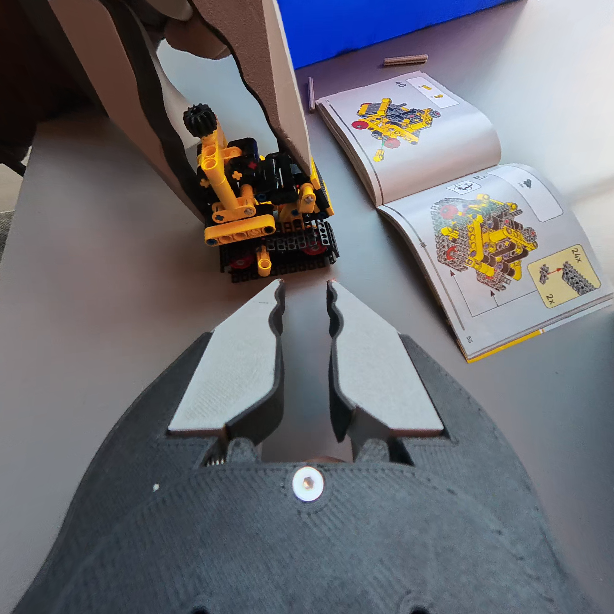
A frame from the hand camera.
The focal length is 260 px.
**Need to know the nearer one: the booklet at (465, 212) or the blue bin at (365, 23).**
booklet

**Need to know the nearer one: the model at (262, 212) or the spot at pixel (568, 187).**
model at (262, 212)

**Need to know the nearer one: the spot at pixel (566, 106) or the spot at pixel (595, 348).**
spot at pixel (595, 348)

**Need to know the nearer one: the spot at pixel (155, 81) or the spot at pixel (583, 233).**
spot at pixel (155, 81)

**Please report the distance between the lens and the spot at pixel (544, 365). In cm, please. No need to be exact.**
15

